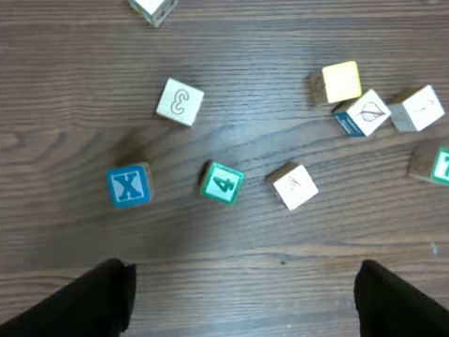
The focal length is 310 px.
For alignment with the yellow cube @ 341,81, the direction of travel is right.
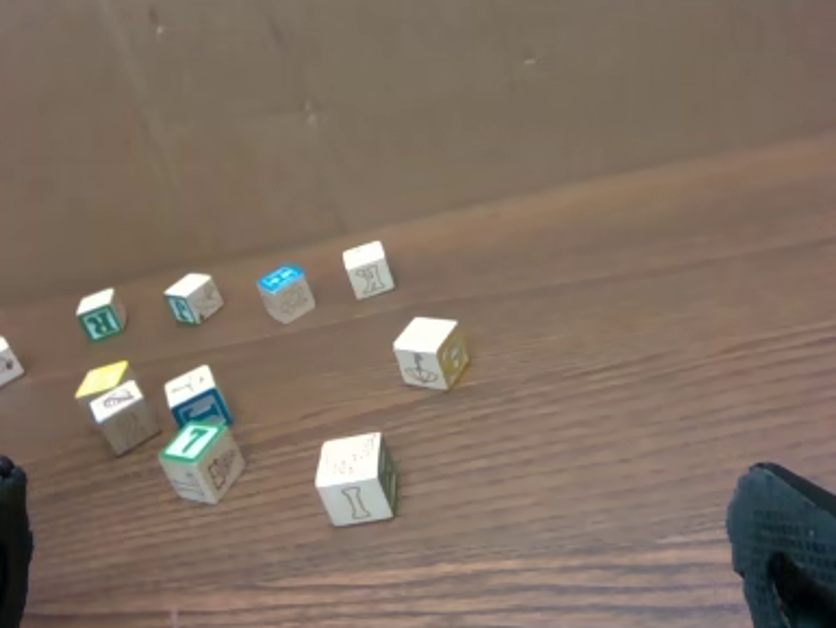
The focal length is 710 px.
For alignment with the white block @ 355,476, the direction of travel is left.
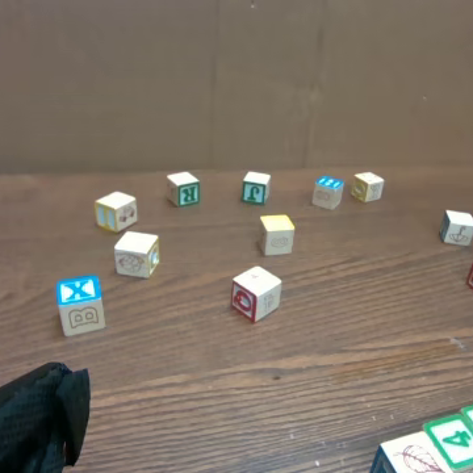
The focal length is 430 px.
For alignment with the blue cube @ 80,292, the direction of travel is left.
